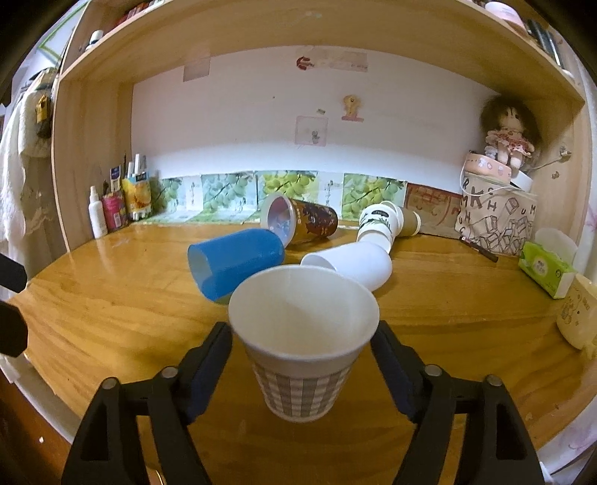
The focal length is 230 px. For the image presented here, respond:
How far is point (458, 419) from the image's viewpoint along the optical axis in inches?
4.41

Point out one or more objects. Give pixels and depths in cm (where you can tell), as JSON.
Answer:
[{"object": "doll", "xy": [509, 134]}, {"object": "white cup", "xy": [355, 262], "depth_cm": 22.4}, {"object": "blue cup", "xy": [232, 262], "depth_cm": 22.9}, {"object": "printed bag", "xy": [492, 219], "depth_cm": 36.6}, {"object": "brown printed cup", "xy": [299, 222], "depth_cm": 32.8}, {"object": "cream mug", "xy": [575, 318]}]

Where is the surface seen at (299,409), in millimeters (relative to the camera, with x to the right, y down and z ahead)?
(-1, 83, 112)

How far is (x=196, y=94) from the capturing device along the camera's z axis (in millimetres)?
434

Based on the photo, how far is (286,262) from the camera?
0.325 metres

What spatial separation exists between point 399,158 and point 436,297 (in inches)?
14.54

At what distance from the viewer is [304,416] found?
0.119 metres

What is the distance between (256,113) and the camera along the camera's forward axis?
0.457 metres

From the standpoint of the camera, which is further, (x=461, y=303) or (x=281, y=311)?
(x=461, y=303)

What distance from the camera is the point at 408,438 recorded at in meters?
0.109

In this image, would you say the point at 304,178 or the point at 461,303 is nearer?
the point at 461,303

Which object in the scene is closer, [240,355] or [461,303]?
[240,355]

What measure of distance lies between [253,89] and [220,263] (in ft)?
1.530

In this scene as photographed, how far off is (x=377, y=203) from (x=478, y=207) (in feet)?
0.832

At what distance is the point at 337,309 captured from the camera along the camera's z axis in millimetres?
124

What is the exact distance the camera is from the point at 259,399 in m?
0.141

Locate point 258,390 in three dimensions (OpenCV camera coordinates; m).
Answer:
(-0.032, 0.093, 0.148)

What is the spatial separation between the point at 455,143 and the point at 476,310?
442mm
